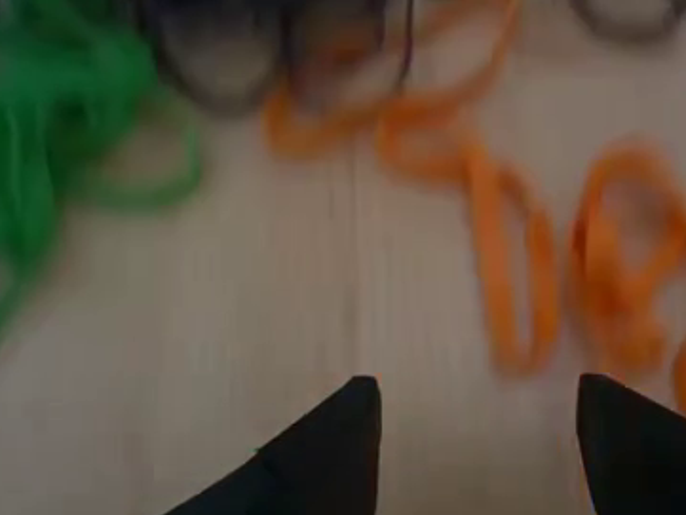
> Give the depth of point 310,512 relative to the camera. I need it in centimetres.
Approx. 6.3 cm
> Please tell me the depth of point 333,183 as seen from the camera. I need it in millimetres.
Approx. 153 mm
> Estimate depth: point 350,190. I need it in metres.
Approx. 0.151 m
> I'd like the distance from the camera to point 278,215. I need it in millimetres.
Approx. 152 mm
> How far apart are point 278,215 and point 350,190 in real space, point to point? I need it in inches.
Approx. 0.7 in
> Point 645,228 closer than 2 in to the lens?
No
